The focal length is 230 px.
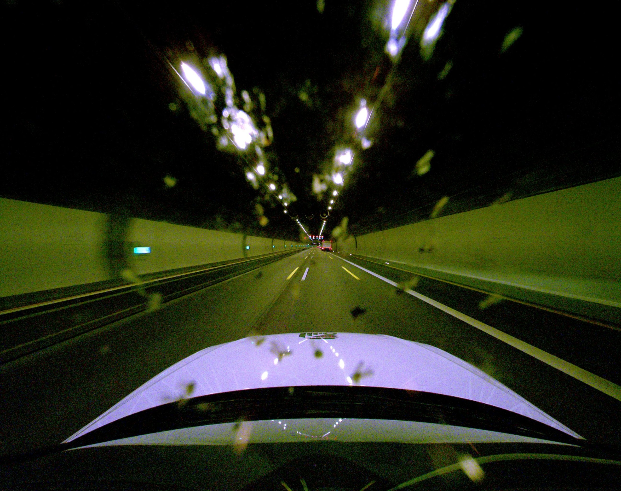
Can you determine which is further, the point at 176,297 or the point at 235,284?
the point at 235,284

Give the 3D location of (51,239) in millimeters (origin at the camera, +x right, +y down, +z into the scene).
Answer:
(-9649, -155, 8506)

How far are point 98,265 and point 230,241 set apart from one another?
15.9 m

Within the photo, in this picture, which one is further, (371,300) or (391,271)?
(391,271)

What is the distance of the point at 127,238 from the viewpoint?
39.2 feet

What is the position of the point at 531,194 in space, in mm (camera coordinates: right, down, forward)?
(6900, -1568, 7411)

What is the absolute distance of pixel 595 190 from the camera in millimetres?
5781

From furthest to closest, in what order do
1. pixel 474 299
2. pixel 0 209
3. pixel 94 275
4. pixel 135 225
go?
1. pixel 135 225
2. pixel 94 275
3. pixel 0 209
4. pixel 474 299

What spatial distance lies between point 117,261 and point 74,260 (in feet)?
6.79

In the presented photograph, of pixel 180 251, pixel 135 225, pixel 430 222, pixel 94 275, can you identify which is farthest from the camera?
pixel 180 251

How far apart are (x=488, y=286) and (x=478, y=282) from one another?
0.66 m

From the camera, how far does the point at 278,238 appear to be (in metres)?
58.4

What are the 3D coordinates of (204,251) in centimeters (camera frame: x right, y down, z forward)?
(-953, 63, 2007)

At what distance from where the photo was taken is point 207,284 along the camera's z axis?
9.10m

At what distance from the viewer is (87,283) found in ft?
31.2

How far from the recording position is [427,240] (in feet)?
48.9

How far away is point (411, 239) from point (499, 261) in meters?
8.54

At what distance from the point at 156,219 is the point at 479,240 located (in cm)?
1702

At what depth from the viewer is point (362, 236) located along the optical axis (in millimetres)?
34950

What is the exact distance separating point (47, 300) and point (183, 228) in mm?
10334

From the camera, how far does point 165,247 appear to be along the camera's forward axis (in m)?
15.0

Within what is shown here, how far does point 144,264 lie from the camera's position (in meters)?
12.9

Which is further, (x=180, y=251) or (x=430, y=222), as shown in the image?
(x=180, y=251)
